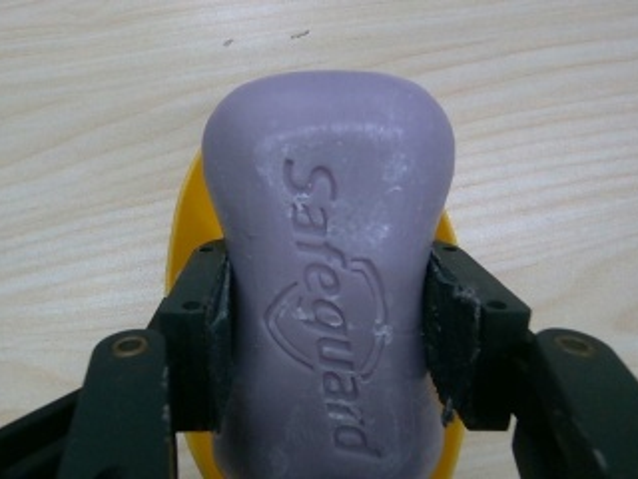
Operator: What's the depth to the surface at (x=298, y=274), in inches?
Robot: around 3 inches
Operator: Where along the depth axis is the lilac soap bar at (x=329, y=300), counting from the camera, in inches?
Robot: around 3 inches
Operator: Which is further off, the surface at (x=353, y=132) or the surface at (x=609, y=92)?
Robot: the surface at (x=609, y=92)
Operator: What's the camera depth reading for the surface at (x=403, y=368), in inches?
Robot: around 3 inches
